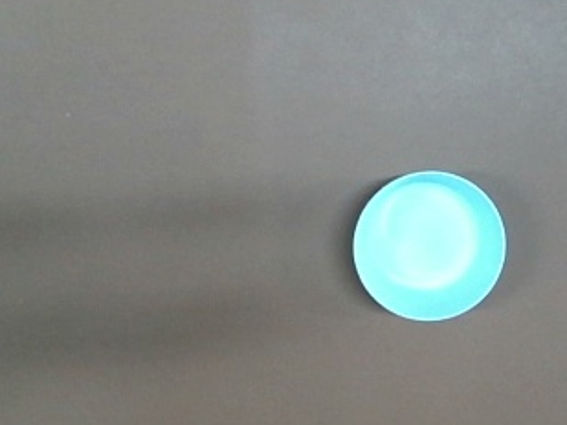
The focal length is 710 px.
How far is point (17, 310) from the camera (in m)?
0.603
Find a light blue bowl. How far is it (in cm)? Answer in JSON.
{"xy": [430, 235], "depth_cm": 58.4}
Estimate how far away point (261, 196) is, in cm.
58.9
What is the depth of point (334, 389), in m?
0.613
